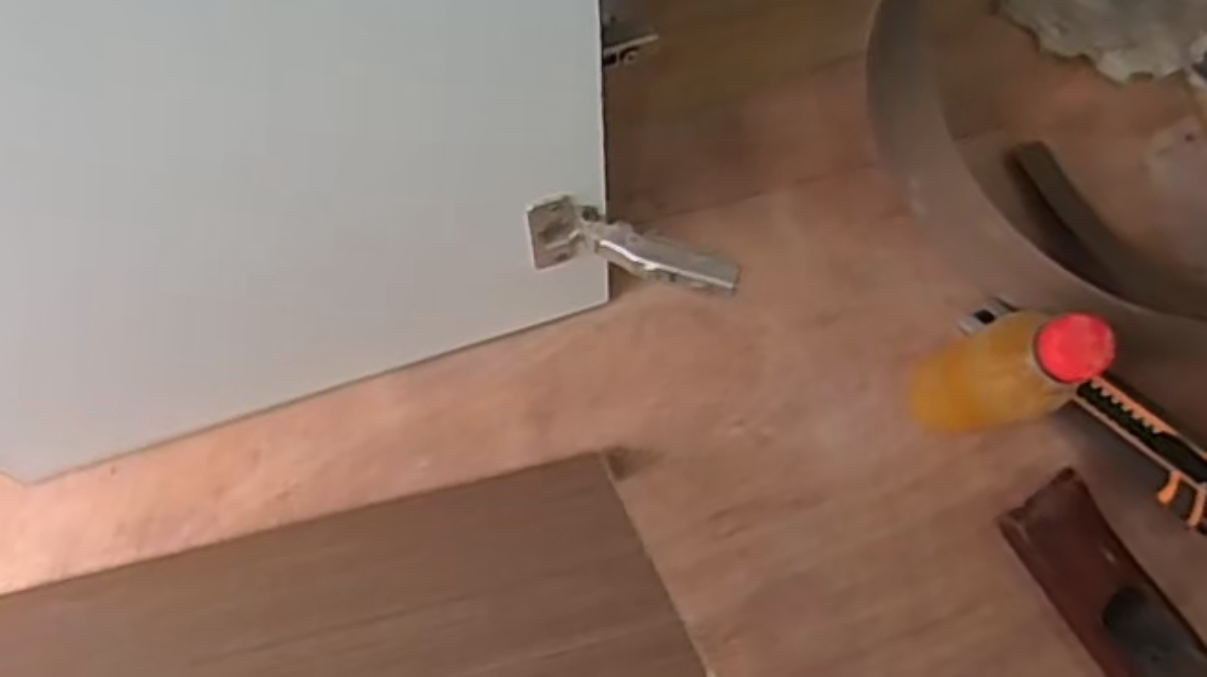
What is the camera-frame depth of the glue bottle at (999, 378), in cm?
55.1
